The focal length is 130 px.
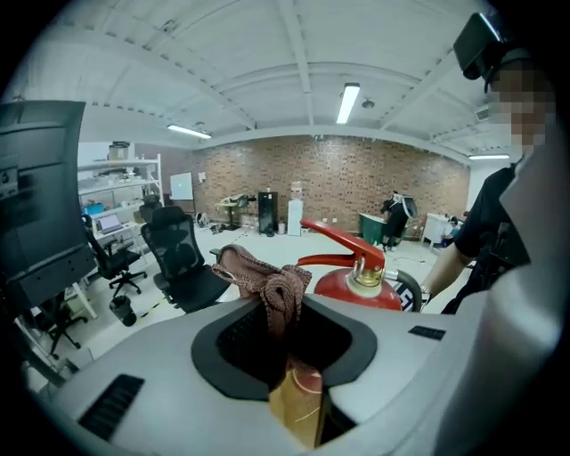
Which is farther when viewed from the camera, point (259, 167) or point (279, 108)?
point (259, 167)

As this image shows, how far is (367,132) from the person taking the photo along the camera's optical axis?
2539 millimetres

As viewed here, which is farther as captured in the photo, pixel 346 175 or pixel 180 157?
pixel 180 157

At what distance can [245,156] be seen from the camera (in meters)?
3.279

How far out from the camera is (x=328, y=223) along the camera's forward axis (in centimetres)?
329.8

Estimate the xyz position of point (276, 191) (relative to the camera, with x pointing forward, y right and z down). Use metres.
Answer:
(3.329, -0.128, -0.820)

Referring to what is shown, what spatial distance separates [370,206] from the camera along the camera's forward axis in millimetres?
2962

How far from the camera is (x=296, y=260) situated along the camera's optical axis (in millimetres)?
2259

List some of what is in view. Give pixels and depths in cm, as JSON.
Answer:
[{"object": "red lever", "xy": [343, 242], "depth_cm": 14.2}, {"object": "cloth", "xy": [267, 281], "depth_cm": 9.4}]

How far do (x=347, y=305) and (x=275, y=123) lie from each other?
384.4 cm

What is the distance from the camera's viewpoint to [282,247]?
272.2 cm

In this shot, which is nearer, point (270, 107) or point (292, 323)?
point (292, 323)

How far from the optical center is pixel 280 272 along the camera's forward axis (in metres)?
0.095

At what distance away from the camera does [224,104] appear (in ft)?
6.061

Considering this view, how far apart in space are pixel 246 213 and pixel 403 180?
409.8 centimetres

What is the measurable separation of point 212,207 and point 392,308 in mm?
4329

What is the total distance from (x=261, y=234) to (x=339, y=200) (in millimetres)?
2095

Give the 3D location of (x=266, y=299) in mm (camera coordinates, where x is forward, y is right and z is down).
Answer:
(91, -11, 56)
